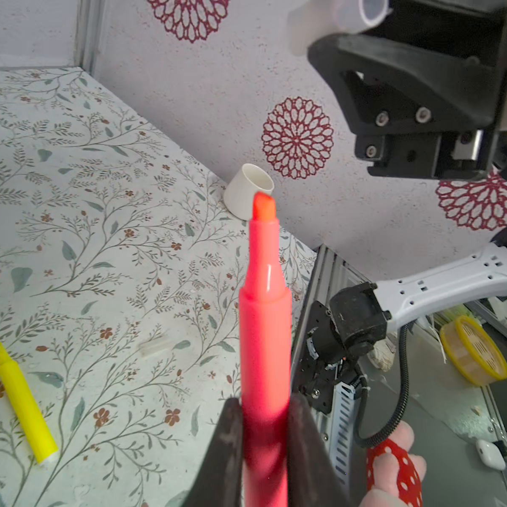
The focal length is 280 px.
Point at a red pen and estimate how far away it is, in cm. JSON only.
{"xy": [265, 296], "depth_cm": 7.7}
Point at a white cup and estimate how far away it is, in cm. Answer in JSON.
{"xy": [254, 180], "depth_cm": 63.4}
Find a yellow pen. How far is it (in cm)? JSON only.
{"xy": [25, 407], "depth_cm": 26.3}
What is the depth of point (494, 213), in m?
0.610
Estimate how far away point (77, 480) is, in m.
0.260
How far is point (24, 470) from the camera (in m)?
0.247
